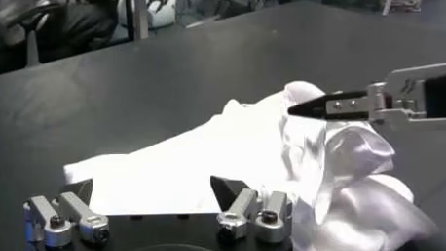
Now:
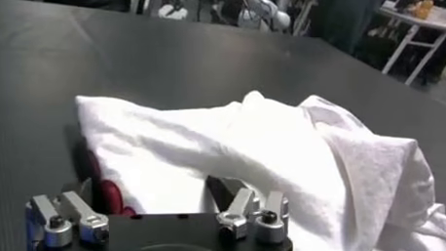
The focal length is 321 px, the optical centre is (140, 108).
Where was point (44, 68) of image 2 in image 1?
[50, 139]
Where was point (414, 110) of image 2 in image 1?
[417, 46]
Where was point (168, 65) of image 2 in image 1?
[161, 91]
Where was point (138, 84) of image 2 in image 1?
[137, 123]
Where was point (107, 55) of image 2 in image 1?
[102, 101]
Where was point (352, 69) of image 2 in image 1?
[344, 22]
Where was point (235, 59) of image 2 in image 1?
[223, 57]
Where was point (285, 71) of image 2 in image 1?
[275, 52]
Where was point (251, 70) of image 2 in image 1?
[241, 64]
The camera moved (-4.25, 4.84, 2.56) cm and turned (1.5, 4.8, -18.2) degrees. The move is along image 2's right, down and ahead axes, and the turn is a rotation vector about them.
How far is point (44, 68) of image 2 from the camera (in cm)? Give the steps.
Match in image 1: (50, 139)
Lens distortion: small
With the camera's turn undone = (50, 139) rotated by (-1.5, -4.8, 18.2) degrees = (14, 113)
Parallax in y = 113 - 68 = 45 px
Pixels from centre = 113 - 108 = 5 px
Depth = (focal length × move down - pixels from centre × move ahead) / parallax = (321 × 4.84 - 5 × 2.56) / 45 = (1553.64 - 12.8) / 45 = 1540.84 / 45 = 34.2 cm
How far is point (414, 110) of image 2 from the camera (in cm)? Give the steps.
Match in image 1: (417, 46)
Lens distortion: small
With the camera's turn undone = (417, 46) rotated by (-1.5, -4.8, 18.2) degrees = (377, 138)
Parallax in x = 377 - 414 = -37 px
Pixels from centre = 377 - 140 = 237 px
Depth = (focal length × move right - pixels from centre × move ahead) / parallax = (321 × (-4.25) - 237 × 2.56) / (-37) = (-1364.25 - 606.72) / (-37) = -1970.97 / (-37) = 53.3 cm
